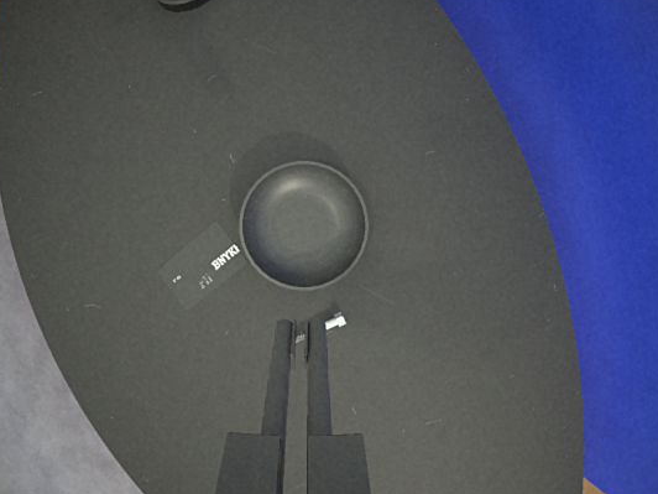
- In terms of depth, which comes first from the camera: pixel [590, 411] or the bowl at [303, 225]?
- the bowl at [303, 225]
- What distance separates pixel [511, 279] from the camera, in mm?
- about 355 millimetres
- Say how far pixel [590, 411] is from the bowl at [303, 225]. (in mm)
- about 741 millimetres
- What's the distance to the bolt at [330, 323] from the camera position, in mm?
- about 322 millimetres
